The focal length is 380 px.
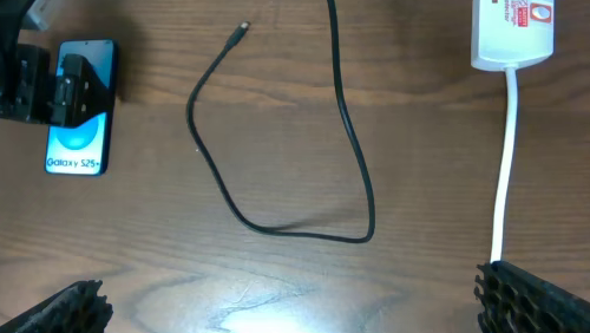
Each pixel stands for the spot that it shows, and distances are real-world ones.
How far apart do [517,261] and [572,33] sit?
219 mm

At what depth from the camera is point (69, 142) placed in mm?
413

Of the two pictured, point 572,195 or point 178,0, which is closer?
point 572,195

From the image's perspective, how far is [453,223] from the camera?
36.2 cm

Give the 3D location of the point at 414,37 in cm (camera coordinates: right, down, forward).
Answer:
(11.9, -12.9, 38.6)

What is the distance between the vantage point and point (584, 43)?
364 millimetres

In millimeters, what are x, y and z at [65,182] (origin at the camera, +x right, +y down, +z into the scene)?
(-260, 18, 421)

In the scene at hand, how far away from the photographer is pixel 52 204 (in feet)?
1.38

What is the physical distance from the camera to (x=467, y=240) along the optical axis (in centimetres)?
35.9

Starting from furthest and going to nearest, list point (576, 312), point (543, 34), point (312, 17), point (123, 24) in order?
point (123, 24)
point (312, 17)
point (543, 34)
point (576, 312)

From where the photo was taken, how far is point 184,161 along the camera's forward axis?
0.40 metres

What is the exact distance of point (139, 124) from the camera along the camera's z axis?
41.5cm

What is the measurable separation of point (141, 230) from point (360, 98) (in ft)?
0.88

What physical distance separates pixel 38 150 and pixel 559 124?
546 millimetres

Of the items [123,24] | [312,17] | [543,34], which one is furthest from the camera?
[123,24]

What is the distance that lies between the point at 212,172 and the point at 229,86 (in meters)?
0.09

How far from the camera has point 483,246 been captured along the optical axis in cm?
35.6

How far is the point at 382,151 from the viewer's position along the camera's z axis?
377 millimetres

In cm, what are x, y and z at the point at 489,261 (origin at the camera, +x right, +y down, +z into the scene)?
(17.6, 8.6, 35.4)

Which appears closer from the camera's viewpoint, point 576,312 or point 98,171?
point 576,312

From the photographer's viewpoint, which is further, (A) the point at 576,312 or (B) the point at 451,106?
(B) the point at 451,106

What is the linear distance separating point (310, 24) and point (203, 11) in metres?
0.12

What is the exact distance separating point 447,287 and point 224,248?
0.22m
